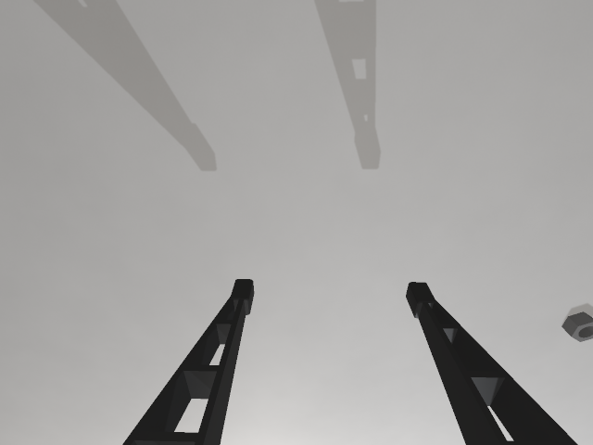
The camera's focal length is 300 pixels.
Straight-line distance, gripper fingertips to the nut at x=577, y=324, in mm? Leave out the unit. 211
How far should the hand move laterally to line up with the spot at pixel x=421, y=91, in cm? right 4.7
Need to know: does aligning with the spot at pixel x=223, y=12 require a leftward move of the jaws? yes
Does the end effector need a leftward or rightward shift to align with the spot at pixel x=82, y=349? left
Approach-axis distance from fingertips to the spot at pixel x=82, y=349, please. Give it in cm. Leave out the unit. 4.7
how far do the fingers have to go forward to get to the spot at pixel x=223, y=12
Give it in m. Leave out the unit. 0.053
